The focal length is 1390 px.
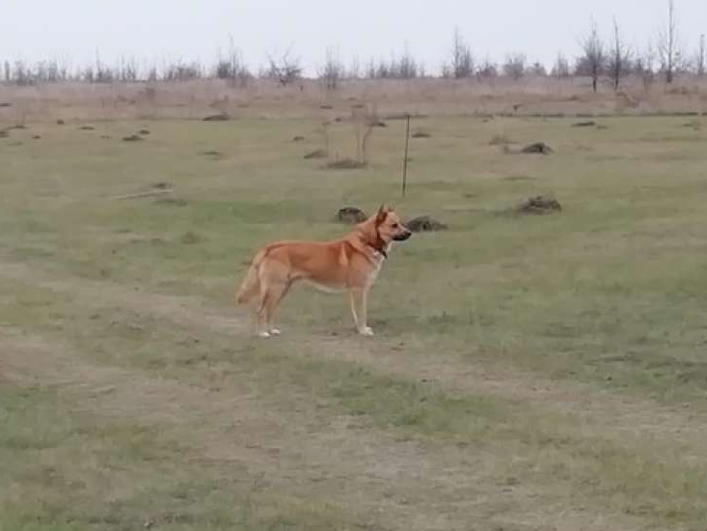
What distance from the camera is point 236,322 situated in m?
11.7

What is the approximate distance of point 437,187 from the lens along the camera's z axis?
2252 cm

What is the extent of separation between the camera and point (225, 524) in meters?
6.45

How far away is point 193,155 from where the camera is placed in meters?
30.5

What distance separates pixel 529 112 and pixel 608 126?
8113mm

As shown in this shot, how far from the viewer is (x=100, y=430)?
8270mm

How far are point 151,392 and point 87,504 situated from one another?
2468 mm

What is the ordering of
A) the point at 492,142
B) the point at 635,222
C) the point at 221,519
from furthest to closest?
the point at 492,142 > the point at 635,222 > the point at 221,519

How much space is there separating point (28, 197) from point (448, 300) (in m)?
12.5

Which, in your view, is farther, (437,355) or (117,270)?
(117,270)

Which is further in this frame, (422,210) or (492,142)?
(492,142)

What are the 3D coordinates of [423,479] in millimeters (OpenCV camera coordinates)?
(364, 1105, 7165)

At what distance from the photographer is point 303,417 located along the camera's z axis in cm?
854

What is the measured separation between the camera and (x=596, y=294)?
12.6 meters

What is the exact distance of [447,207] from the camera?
20.1 meters

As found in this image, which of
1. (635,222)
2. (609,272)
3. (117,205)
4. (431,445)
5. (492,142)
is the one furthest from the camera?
(492,142)

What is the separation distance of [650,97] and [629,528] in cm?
4344

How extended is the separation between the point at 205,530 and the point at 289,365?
11.9 ft

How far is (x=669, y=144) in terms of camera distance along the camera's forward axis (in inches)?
1199

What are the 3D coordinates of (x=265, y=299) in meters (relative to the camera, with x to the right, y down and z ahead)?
(-0.70, 0.27, 11.12)

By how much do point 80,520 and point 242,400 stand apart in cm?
251

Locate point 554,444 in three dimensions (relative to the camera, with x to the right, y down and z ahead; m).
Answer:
(1.12, 1.00, 7.75)

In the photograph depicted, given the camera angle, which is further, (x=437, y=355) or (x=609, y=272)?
(x=609, y=272)
